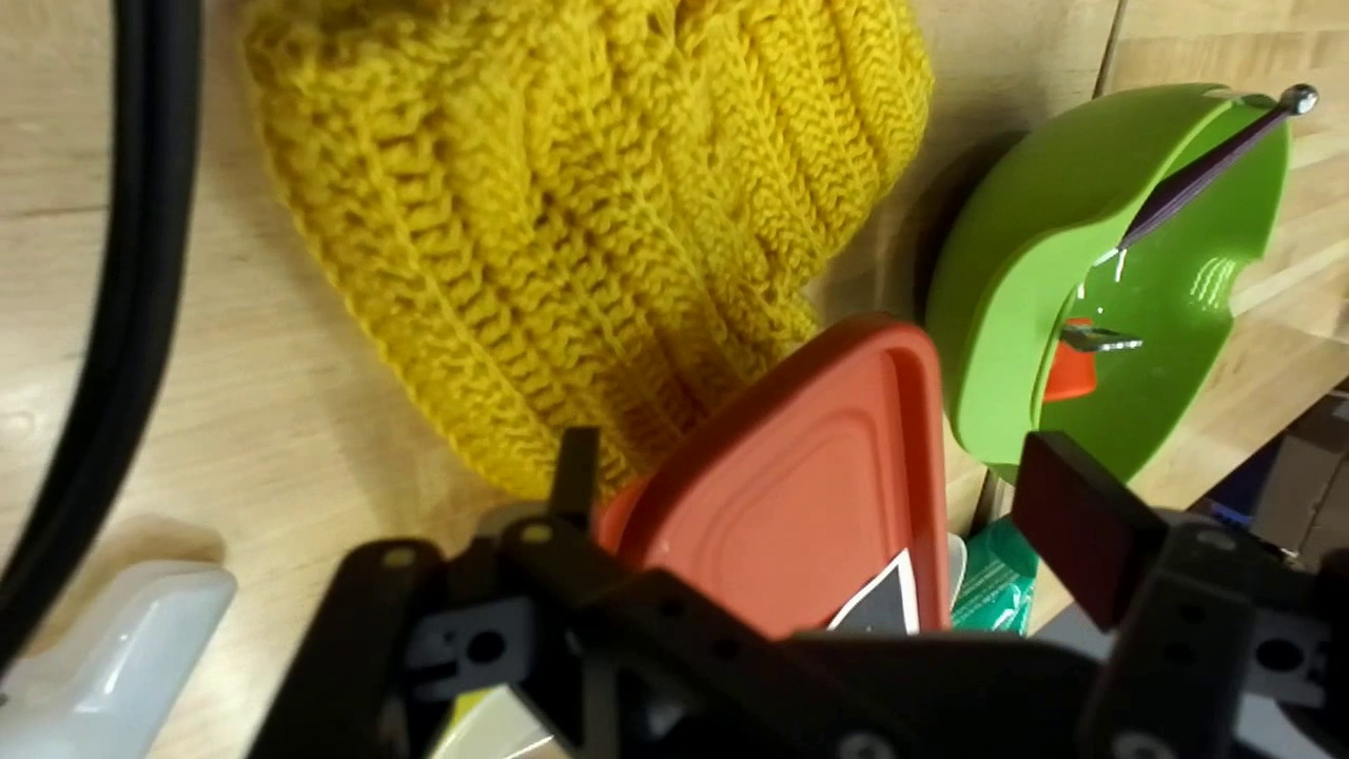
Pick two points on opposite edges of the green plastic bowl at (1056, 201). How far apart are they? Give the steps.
True span ≈ 15.4 cm
Edge pixels: (1013, 464), (1172, 85)
Span in pixels = sqrt((1172 - 1013)^2 + (464 - 85)^2) = 411 px
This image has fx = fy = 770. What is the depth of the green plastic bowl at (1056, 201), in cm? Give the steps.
Depth = focal length * true span / span in pixels = 770 * 15.4 / 411 = 28.9 cm
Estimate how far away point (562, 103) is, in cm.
17.6
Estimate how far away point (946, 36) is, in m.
0.302
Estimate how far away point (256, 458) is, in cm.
19.4
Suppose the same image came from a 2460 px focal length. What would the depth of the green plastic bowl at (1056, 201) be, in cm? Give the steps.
Depth = focal length * true span / span in pixels = 2460 * 15.4 / 411 = 92.2 cm
